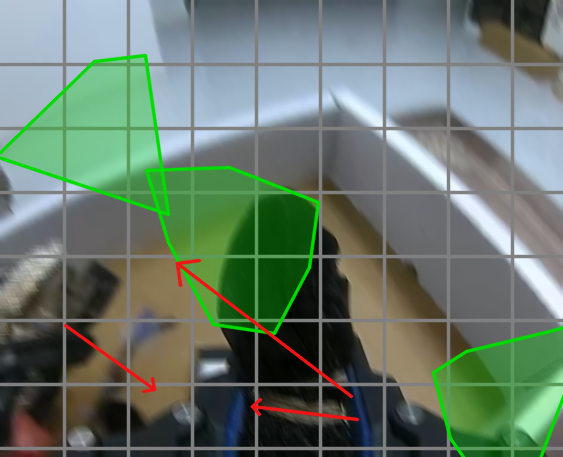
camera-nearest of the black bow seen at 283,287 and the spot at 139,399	The black bow seen at 283,287.
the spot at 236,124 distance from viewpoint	28.0 centimeters.
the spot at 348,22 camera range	248.1 centimeters.
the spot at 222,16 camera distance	268.9 centimeters.
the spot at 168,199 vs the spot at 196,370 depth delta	4.4 centimeters.
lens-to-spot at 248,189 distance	32.5 centimeters.
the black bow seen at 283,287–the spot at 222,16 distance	326.3 centimeters.
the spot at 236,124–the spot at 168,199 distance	8.5 centimeters.
